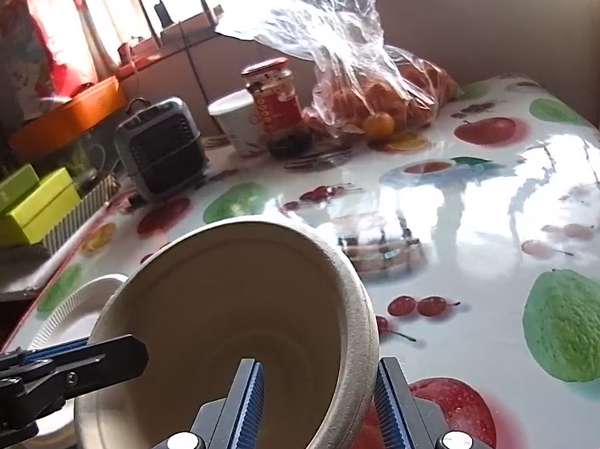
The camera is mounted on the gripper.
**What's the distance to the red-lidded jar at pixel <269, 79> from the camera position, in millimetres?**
around 448 mm

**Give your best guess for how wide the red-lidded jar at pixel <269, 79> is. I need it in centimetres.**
around 5.7 cm

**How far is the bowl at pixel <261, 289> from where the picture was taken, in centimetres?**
around 17.4 cm

